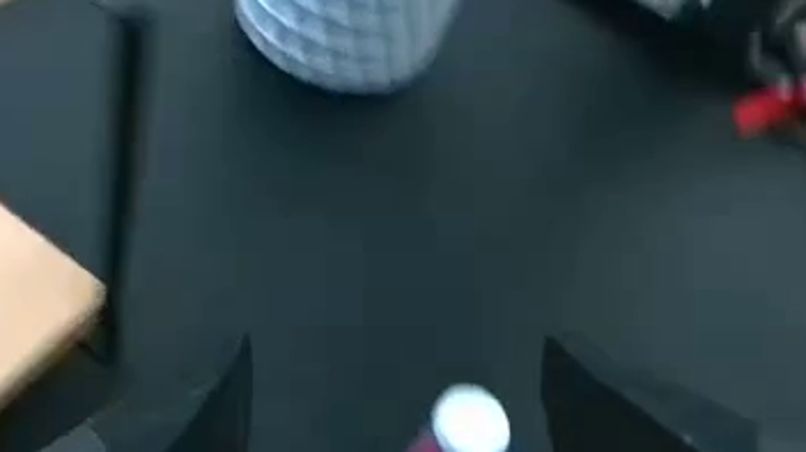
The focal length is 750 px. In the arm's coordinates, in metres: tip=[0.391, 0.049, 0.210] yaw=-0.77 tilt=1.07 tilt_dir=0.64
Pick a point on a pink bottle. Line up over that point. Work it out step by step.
Pink bottle: at (460, 443)
Spot straight below the gripper: below the picture
Error right in the picture: about 0.074 m
Error up in the picture: about 0.055 m
Picture right, in the arm's axes = (cos(yaw), sin(yaw)) = (cos(-0.77), sin(-0.77)) = (0.718, -0.696)
Picture up, in the arm's axes = (-sin(yaw), cos(yaw)) = (0.696, 0.718)
Move = error right * picture right + error up * picture up = 0.074 * (0.718, -0.696) + 0.055 * (0.696, 0.718) = (0.091, -0.012) m
New position = tip + move = (0.391, 0.049) + (0.091, -0.012) = (0.482, 0.037) m
Length of the move = sqrt(0.091^2 + (-0.012)^2) = 0.092 m
Lined up before moving (within 0.02 m)? 0.092 >= 0.02, so no
